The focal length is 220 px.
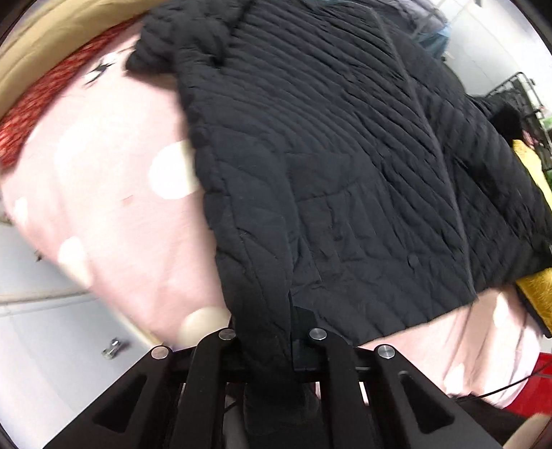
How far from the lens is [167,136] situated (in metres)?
0.22

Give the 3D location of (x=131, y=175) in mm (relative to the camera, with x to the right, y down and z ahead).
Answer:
(-160, -56, 205)

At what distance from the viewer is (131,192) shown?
0.660ft

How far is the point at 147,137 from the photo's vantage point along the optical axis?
0.22 metres

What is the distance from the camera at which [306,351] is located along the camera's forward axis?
0.237 ft

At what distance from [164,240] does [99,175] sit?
128 mm

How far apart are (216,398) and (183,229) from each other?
0.584 ft

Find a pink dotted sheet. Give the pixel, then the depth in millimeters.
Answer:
[104, 215], 192 millimeters

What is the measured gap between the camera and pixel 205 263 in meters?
0.20

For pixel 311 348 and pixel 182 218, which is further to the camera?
pixel 182 218

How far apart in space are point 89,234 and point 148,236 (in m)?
0.08

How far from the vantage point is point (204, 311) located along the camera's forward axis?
0.622 feet

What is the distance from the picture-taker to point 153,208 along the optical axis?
7.93 inches

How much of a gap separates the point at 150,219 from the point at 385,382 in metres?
0.23

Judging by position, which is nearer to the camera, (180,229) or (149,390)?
(149,390)

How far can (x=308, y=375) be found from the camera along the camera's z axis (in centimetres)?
6.4

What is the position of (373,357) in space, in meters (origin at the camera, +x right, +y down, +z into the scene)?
(0.036, 0.049, 0.065)

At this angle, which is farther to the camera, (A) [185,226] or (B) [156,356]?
(A) [185,226]
